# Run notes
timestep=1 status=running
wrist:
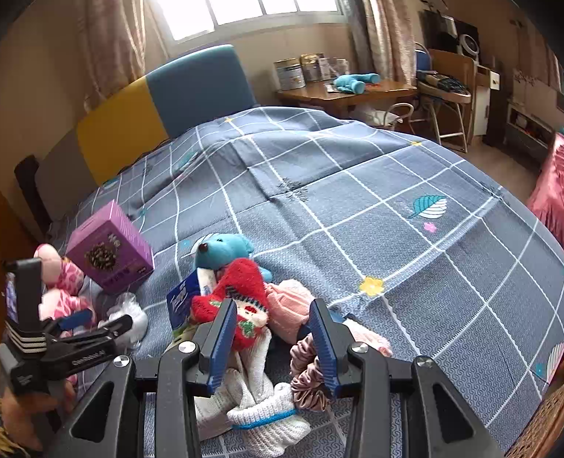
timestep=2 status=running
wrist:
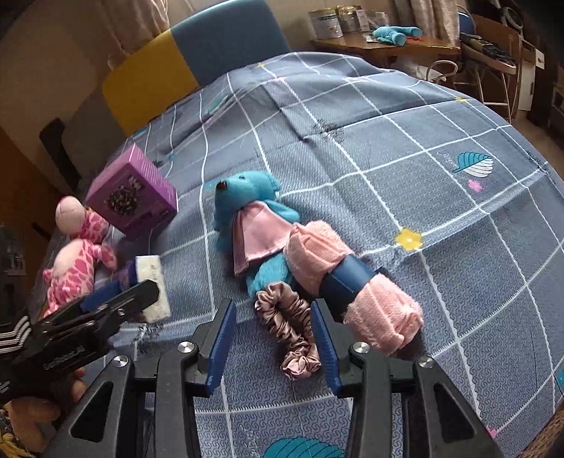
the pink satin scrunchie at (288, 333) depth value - 155 millimetres
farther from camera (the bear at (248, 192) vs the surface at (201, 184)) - the surface at (201, 184)
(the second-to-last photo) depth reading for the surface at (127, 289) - 293 millimetres
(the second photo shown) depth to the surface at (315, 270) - 164 millimetres
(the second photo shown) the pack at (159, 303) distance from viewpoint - 149 millimetres
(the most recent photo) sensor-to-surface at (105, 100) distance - 609 millimetres
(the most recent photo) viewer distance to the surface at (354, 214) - 224 millimetres
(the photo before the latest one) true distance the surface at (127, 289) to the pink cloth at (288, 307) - 277 millimetres
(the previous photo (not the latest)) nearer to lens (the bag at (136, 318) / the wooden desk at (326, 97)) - the bag
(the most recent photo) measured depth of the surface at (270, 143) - 345 millimetres
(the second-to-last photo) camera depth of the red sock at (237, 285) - 193 millimetres
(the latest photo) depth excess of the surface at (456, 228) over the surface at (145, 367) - 111 millimetres
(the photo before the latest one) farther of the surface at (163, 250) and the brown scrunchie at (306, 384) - the surface at (163, 250)
